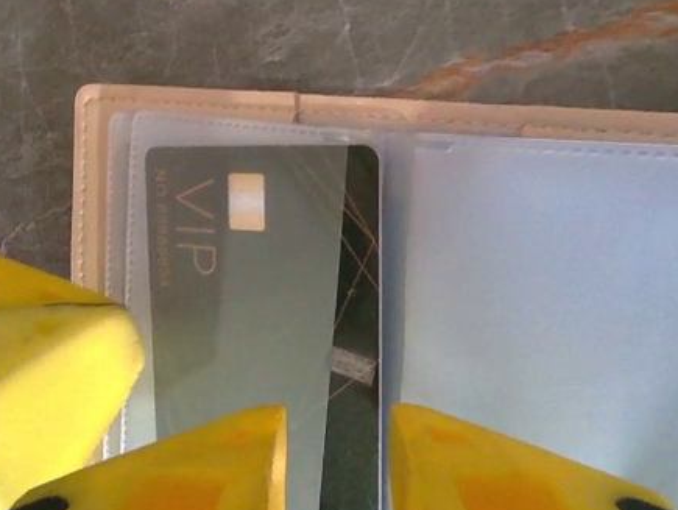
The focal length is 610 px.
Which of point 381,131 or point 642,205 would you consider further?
point 381,131

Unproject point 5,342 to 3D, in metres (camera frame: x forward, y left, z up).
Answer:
(0.098, 0.053, -0.014)

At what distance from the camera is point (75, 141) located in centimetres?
14.9

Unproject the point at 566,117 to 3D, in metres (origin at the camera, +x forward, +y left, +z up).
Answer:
(0.096, -0.036, 0.022)

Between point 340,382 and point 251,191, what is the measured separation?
42 millimetres

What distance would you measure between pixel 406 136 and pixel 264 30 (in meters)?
0.038

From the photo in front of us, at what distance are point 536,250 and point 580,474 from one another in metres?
0.038

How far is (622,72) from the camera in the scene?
0.091 m

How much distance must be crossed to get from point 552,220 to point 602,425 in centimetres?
3.2

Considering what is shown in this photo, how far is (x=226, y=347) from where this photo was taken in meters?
0.131

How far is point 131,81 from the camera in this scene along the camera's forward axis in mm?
140

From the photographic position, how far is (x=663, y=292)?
90 millimetres

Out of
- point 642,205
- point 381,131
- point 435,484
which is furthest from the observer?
point 381,131

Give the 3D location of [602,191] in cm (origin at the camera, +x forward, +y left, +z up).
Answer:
(9.3, -4.0, 1.0)

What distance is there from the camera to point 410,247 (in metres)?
0.109

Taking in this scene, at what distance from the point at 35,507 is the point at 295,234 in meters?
0.067

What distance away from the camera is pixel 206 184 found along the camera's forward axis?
0.130 meters

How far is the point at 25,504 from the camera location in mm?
65

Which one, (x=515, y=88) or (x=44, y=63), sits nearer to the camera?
(x=515, y=88)

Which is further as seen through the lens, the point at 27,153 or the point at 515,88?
the point at 27,153

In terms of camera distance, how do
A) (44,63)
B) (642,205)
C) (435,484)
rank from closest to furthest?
(435,484), (642,205), (44,63)

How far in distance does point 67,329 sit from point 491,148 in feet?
0.255

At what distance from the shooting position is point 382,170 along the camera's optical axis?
0.110m
